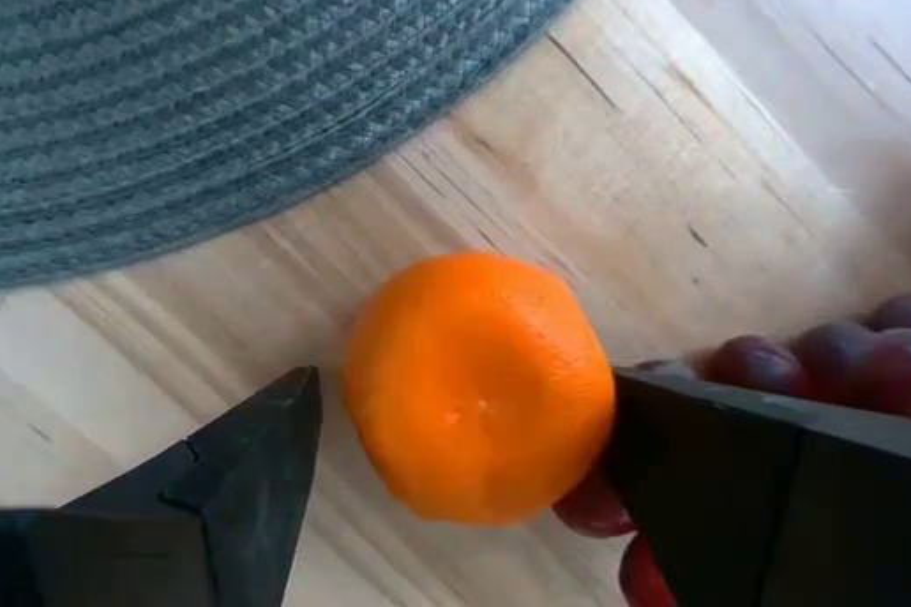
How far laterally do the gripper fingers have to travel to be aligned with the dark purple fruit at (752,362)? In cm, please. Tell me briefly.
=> It comes to 5.3 centimetres to the right.
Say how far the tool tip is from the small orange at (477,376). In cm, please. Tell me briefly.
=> That's about 2.8 centimetres.
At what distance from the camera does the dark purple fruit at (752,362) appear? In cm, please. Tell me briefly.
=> Close to 10.3 centimetres.
